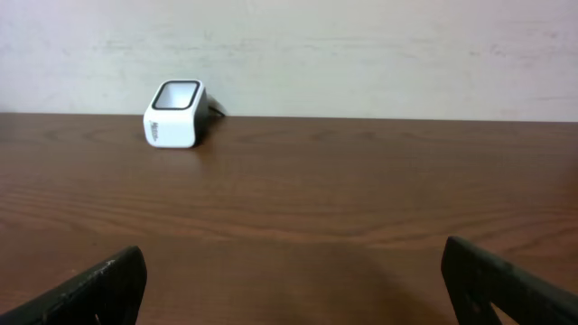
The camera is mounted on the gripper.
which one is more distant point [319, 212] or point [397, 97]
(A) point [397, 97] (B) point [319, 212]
(A) point [397, 97]
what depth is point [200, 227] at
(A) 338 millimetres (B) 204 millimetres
(A) 338 millimetres
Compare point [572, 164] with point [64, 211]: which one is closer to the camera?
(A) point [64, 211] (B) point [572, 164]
(A) point [64, 211]
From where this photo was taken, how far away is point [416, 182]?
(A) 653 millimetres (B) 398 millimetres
(B) 398 millimetres
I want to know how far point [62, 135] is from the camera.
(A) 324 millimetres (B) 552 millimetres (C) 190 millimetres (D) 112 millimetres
(B) 552 millimetres
